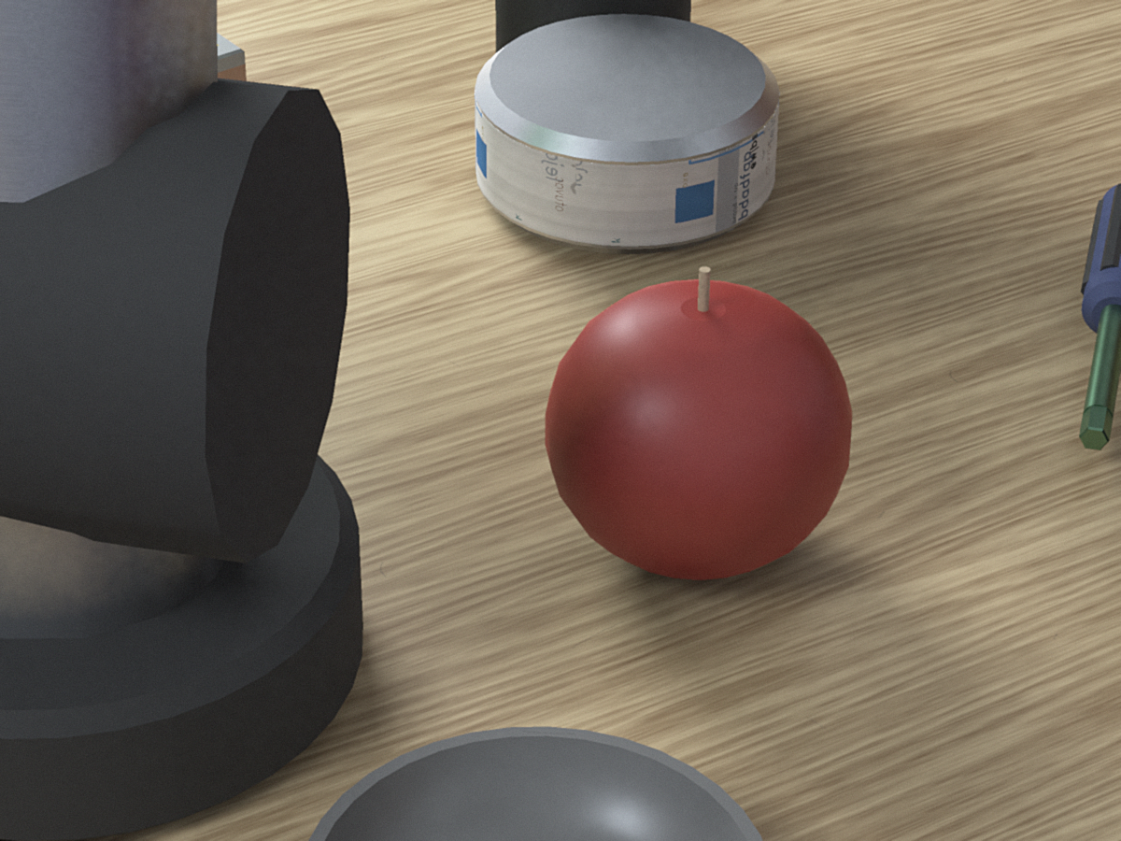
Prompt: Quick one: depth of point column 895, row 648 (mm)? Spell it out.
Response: Six hundred thirty millimetres.

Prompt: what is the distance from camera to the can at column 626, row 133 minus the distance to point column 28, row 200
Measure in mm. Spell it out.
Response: Two hundred thirty-one millimetres.

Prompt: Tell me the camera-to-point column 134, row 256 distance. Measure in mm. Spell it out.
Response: Five hundred nineteen millimetres.

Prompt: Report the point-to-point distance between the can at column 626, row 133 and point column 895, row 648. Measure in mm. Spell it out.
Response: One hundred eighty-eight millimetres.

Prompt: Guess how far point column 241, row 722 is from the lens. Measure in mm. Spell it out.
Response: Five hundred seventy-three millimetres.

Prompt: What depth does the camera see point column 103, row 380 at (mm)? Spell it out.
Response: Five hundred twenty-two millimetres.

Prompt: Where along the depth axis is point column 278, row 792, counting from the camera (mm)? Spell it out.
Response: Five hundred eighty-nine millimetres.

